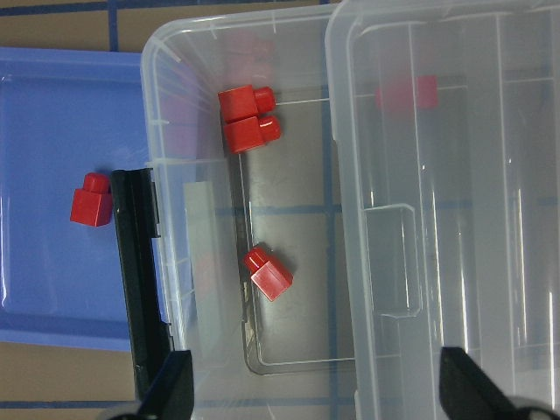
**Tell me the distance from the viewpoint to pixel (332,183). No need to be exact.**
Approx. 0.46 m

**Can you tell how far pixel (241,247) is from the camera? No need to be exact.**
Approx. 0.47 m

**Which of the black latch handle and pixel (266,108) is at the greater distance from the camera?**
Pixel (266,108)

